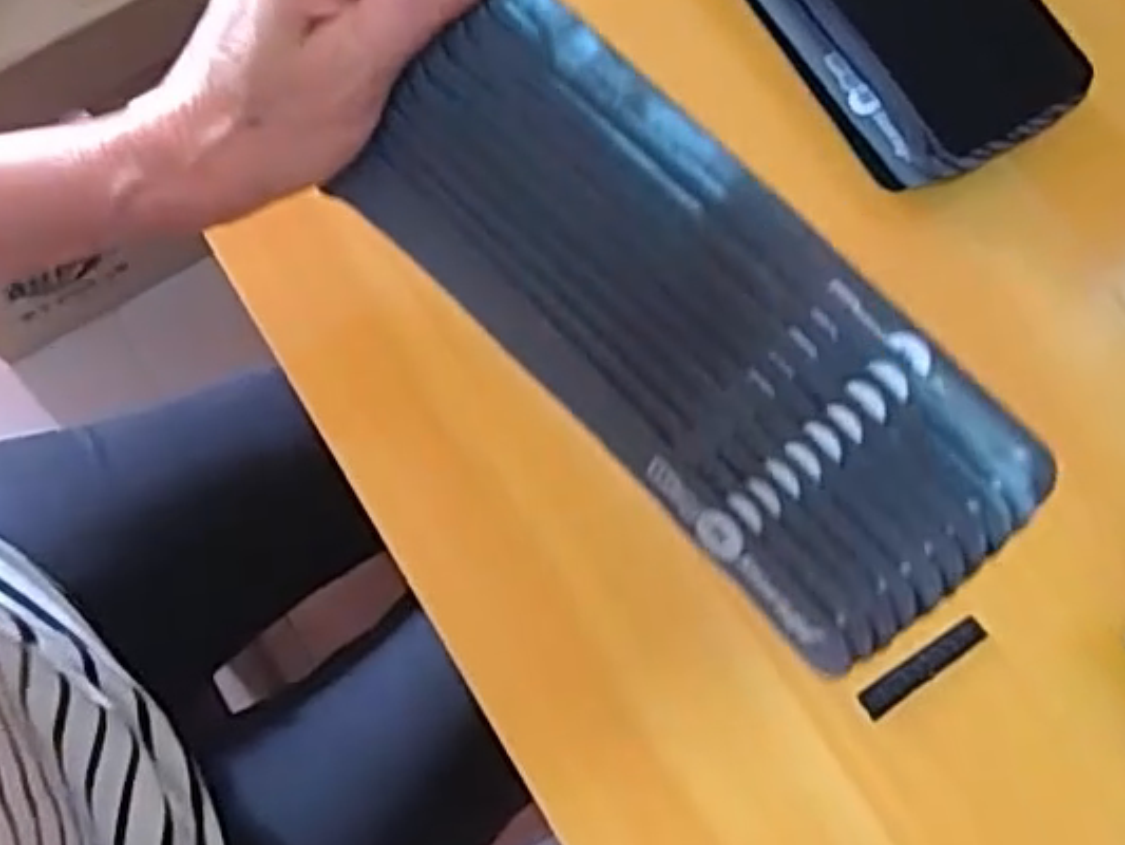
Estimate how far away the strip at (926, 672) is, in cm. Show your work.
Endpoints: (863, 709), (980, 623)
Real span: about 5.2 cm
Span in the image = sqrt((980 - 863)^2 + (709 - 623)^2) = 145 px
Focal length: about 1170 px
Depth = focal length * real span / span in the image = 1170 * 5.2 / 145 = 42.0 cm
